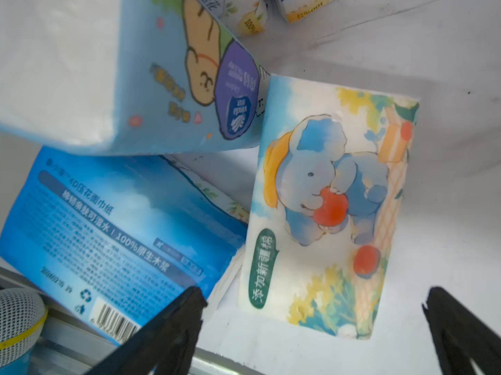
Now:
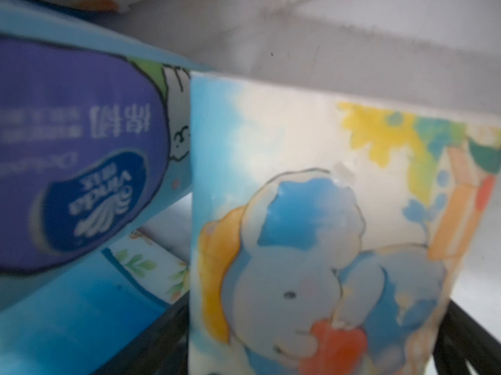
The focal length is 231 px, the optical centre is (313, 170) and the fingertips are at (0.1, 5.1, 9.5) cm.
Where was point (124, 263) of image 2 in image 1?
[201, 189]
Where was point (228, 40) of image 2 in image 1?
[280, 61]
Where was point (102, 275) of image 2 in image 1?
[191, 190]
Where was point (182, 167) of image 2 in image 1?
[258, 120]
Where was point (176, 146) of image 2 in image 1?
[257, 107]
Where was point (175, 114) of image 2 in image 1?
[260, 90]
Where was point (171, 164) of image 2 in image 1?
[255, 116]
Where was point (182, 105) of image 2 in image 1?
[263, 86]
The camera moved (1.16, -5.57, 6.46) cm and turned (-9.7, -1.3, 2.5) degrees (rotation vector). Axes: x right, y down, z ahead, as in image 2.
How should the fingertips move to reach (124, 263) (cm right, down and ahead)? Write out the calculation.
Match in image 1: (201, 189)
Lens distortion: small
With the camera's turn undone = (201, 189) rotated by (9.7, 1.3, -2.5) degrees = (208, 155)
Parallax in y = 155 - 263 = -108 px
Pixels from centre = 155 - 170 = -15 px
Depth = (focal length * move down - pixels from centre * move ahead) / parallax = (231 * (-5.57) - (-15) * 6.46) / (-108) = (-1286.67 - (-96.9)) / (-108) = -1189.77 / (-108) = 11.0 cm
Right of the camera ~ -9.0 cm
Down from the camera ~ 4.1 cm
Offset = (right, down, depth) - fingertips = (-9.0, 4.1, 11.0) - (0.1, 5.1, 9.5) = (-9.1, -1.0, 1.5) cm
Between the fingers? no
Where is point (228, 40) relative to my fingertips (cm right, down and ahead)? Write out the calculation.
Match in image 1: (280, 61)
Lens distortion: small
With the camera's turn undone = (280, 61) rotated by (9.7, 1.3, -2.5) degrees = (276, 11)
Parallax in x = 276 - 228 = 48 px
Pixels from centre = 276 - 313 = -37 px
Depth = (focal length * move right - pixels from centre * move ahead) / parallax = (231 * 1.16 - (-37) * 6.46) / 48 = (267.96 - (-239.02)) / 48 = 506.98 / 48 = 10.6 cm
Right of the camera ~ -3.9 cm
Down from the camera ~ -5.6 cm
Offset = (right, down, depth) - fingertips = (-3.9, -5.6, 10.6) - (0.1, 5.1, 9.5) = (-4.0, -10.7, 1.1) cm
Between the fingers? no
